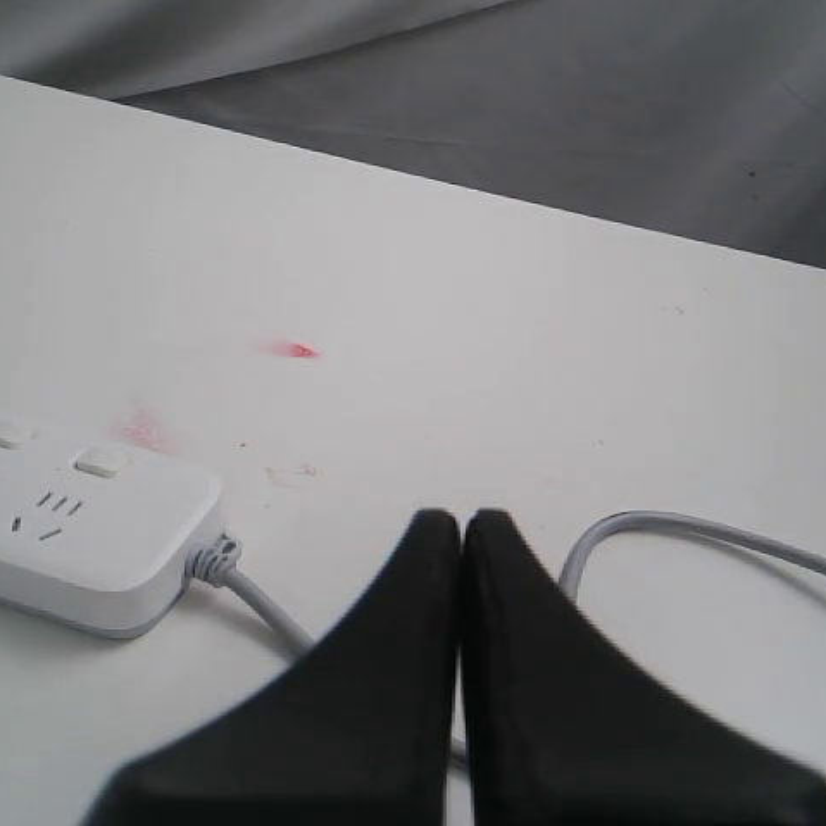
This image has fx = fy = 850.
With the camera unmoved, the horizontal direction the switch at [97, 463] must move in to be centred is right.
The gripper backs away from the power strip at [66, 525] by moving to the right.
